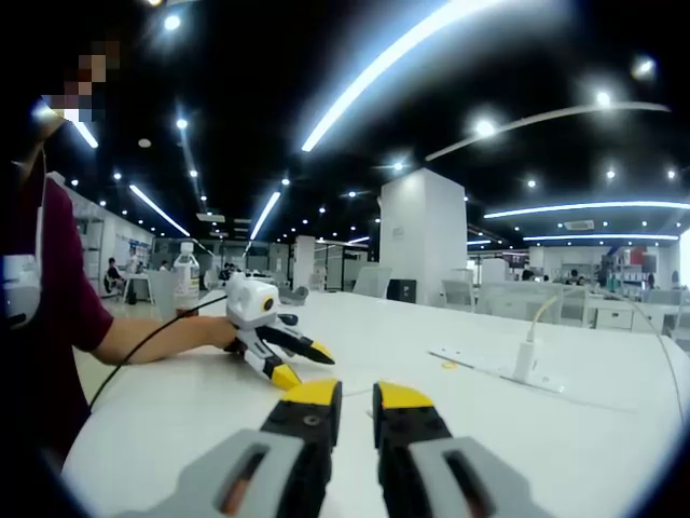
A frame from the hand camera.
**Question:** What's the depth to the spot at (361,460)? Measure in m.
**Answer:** 0.15 meters.

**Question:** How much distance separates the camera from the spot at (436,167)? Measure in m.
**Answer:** About 3.15 meters from the camera.

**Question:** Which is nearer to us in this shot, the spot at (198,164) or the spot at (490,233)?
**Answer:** That would be the spot at (198,164).

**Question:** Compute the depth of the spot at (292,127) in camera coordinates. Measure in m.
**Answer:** Approximately 2.32 meters.

